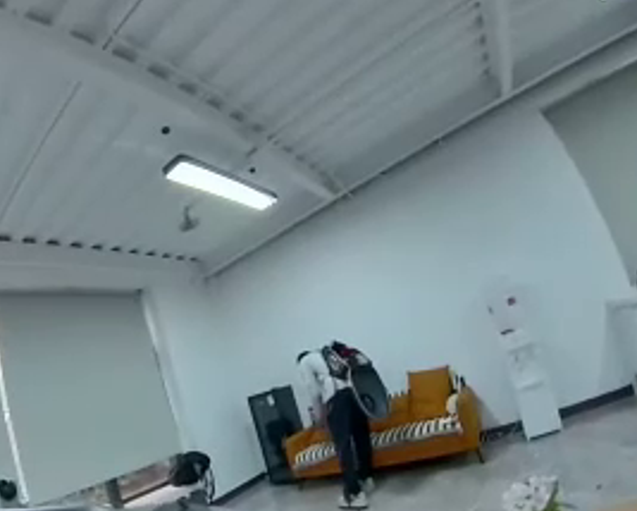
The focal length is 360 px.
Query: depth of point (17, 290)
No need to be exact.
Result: ~96 inches
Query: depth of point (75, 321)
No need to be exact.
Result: ~111 inches
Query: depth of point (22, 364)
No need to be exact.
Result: ~86 inches
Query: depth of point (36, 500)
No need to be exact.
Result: ~68 inches
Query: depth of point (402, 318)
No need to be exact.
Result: ~144 inches
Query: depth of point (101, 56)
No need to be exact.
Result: ~61 inches
